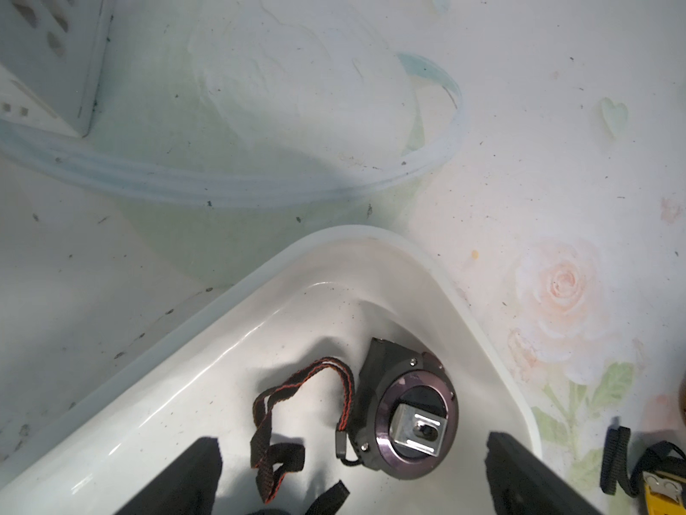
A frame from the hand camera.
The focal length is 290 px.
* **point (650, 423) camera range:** 238 mm
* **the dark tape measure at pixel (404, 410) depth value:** 145 mm
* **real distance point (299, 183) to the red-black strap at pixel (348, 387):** 116 mm
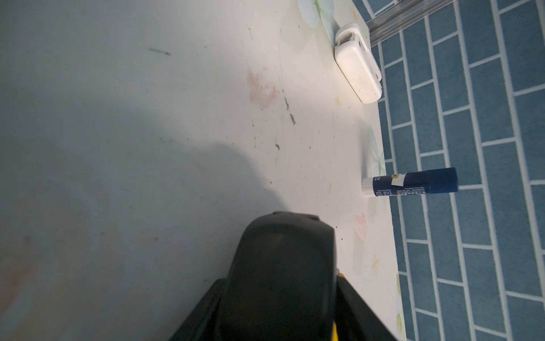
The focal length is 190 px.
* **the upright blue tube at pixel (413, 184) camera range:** 223 mm
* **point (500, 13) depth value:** 306 mm
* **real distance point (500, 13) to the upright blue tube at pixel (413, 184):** 331 mm
